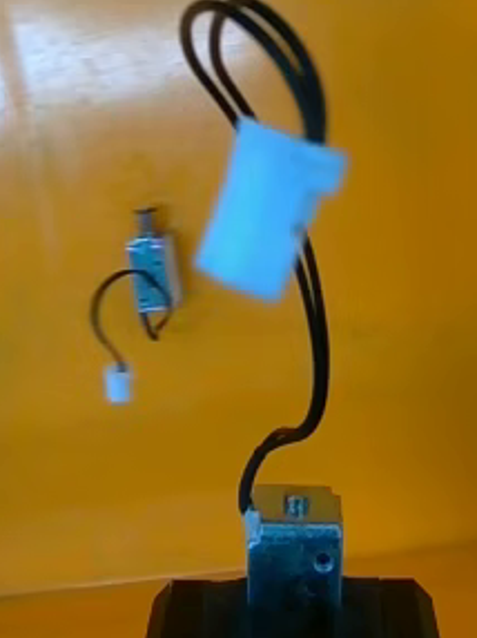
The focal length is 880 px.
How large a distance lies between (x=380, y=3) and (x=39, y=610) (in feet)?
0.694

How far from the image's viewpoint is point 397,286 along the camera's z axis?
245mm

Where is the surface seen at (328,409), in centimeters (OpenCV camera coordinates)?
(2.7, 2.6, 26.0)

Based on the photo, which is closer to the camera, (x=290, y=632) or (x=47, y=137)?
(x=290, y=632)

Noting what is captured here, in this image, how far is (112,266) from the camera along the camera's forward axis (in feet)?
0.848

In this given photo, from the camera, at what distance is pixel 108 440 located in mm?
276

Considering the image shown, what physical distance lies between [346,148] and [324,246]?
2.8 cm

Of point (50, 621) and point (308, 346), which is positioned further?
point (50, 621)

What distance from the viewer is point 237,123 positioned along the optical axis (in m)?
0.233

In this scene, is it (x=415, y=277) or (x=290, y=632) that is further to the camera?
(x=415, y=277)

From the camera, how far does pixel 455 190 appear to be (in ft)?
0.768

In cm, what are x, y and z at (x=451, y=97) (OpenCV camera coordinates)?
(5.7, -5.9, 22.6)

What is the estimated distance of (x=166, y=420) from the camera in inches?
10.65

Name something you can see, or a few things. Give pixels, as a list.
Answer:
- black cable (317,340)

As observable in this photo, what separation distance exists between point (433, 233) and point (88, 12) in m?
0.114

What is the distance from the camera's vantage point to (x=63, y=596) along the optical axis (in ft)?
0.964

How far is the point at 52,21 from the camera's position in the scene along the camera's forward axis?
0.786 ft

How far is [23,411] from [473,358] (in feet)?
0.446
